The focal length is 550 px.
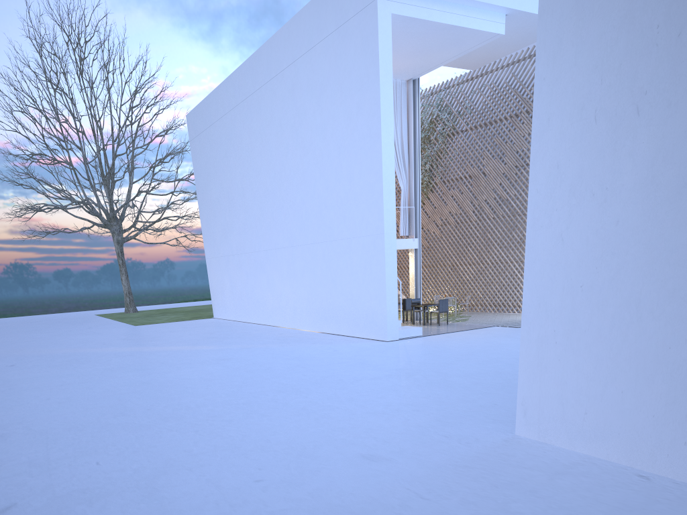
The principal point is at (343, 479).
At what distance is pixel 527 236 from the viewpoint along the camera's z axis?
2.96 metres

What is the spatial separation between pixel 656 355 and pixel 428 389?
231 cm

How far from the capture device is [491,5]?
6.91 meters

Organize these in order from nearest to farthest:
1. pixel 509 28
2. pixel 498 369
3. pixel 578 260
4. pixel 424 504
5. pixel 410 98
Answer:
pixel 424 504 < pixel 578 260 < pixel 498 369 < pixel 509 28 < pixel 410 98

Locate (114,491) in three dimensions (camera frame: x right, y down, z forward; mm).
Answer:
(-1190, 62, 2867)

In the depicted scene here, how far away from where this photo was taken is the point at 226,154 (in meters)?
10.9

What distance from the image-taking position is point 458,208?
10846 millimetres

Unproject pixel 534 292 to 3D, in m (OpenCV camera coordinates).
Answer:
(1.04, -1.02, 3.01)

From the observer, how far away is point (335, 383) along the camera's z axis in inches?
204

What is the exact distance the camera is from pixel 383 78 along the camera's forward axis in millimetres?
6611

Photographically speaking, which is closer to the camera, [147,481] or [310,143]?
[147,481]

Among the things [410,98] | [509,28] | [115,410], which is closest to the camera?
[115,410]

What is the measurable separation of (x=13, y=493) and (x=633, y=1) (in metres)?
3.63

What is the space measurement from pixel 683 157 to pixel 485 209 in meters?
9.07

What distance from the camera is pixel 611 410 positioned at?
2.77 meters

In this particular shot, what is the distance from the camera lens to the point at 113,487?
2.93 metres

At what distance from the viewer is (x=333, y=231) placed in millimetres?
8221

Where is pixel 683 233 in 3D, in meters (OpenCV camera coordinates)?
(1.42, -1.03, 2.30)

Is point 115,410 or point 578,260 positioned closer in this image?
point 578,260

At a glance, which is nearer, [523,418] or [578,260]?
[578,260]

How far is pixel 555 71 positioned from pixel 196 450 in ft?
8.96

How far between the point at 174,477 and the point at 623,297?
7.94 feet

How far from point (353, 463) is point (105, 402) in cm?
299
